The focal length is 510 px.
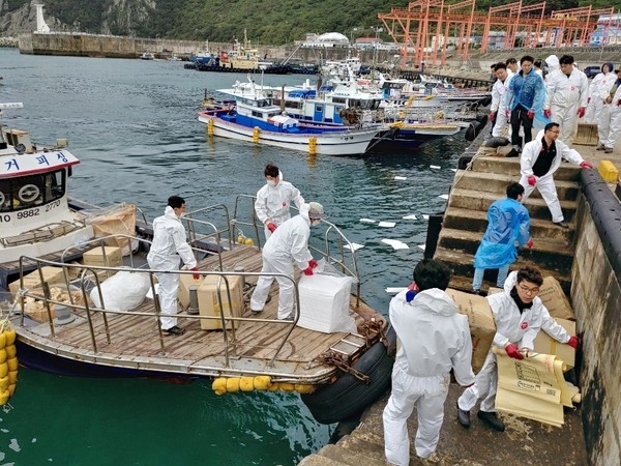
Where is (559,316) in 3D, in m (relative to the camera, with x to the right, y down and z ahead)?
(2.96, 0.99, 6.01)

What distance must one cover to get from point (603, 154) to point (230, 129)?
78.2 feet

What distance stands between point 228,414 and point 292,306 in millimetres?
1905

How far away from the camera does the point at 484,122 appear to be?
83.2 ft

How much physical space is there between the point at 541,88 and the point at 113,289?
309 inches

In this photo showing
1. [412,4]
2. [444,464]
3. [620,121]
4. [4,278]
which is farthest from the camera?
[412,4]

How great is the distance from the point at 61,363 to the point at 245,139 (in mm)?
24623

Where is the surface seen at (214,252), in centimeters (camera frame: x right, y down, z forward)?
(-182, 36, 961)

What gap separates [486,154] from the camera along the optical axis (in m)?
9.59

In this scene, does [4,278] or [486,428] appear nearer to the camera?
[486,428]

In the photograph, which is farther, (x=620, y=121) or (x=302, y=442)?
(x=620, y=121)

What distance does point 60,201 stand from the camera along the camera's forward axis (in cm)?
968

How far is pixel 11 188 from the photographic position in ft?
28.7

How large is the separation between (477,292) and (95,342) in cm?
494

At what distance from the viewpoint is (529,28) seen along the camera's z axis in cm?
7631

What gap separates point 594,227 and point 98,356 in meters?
6.17

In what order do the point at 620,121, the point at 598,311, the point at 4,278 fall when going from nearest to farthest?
1. the point at 598,311
2. the point at 4,278
3. the point at 620,121

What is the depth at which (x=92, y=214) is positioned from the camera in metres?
10.3

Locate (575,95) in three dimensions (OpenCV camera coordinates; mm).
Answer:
(4955, -2559, 9430)

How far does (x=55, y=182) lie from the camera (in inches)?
372

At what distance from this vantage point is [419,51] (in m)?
72.4

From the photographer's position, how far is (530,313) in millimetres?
4480

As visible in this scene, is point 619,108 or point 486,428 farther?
point 619,108
